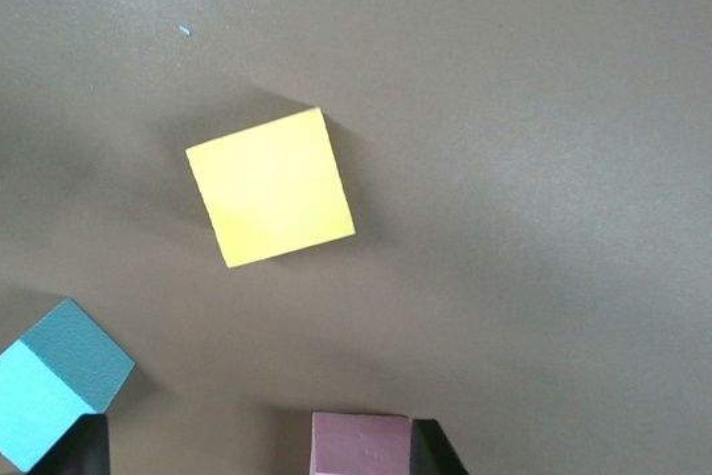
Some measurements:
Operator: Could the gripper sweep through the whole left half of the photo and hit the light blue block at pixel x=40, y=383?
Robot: Yes.
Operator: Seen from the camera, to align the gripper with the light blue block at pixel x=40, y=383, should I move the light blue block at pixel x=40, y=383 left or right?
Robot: Right.
